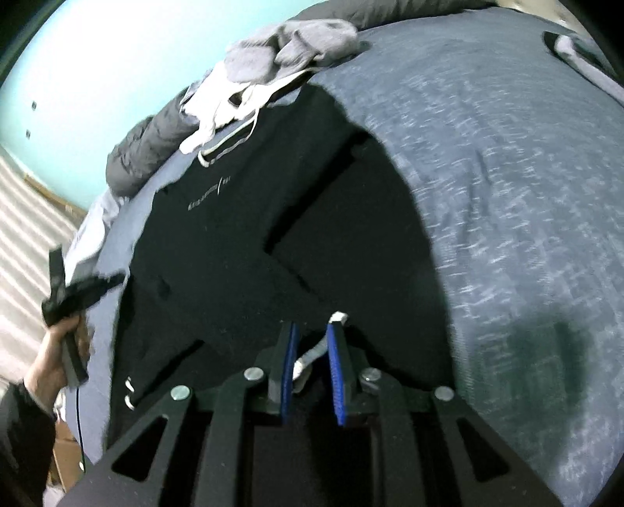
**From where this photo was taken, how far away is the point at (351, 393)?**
Maybe 2.8 inches.

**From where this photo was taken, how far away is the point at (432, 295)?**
Maybe 4.6 inches.

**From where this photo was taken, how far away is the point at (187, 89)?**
Maybe 26.6 inches.

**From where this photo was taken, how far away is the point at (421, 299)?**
Maybe 4.7 inches.

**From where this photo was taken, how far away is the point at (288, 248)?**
Maybe 7.3 inches.

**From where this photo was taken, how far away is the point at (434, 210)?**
Maybe 5.6 inches.

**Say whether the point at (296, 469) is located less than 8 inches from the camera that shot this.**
Yes.

